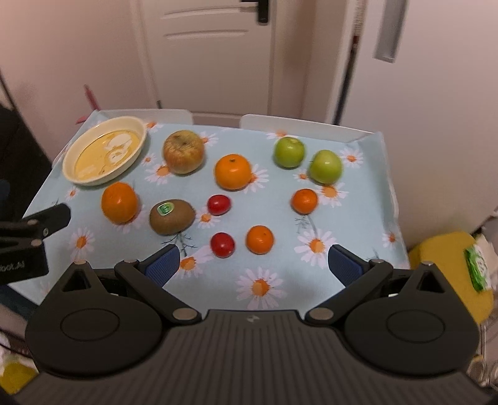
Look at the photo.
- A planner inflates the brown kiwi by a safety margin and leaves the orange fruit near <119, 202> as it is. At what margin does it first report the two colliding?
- 4 cm.
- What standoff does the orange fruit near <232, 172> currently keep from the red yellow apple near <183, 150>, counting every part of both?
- 3 cm.
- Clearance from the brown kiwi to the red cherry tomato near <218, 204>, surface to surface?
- 2 cm.
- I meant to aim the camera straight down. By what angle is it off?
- 36°.
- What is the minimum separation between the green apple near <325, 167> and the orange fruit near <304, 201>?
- 4 cm.
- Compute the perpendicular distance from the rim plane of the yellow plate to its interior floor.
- 3 cm.
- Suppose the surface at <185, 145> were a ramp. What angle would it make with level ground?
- 17°.
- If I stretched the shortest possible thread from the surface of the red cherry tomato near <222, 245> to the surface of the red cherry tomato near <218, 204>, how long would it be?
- 4 cm.
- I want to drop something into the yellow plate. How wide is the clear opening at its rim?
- 19 cm.
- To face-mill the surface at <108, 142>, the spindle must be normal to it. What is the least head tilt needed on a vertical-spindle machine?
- 2°.
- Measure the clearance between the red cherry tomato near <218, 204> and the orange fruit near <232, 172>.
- 2 cm.
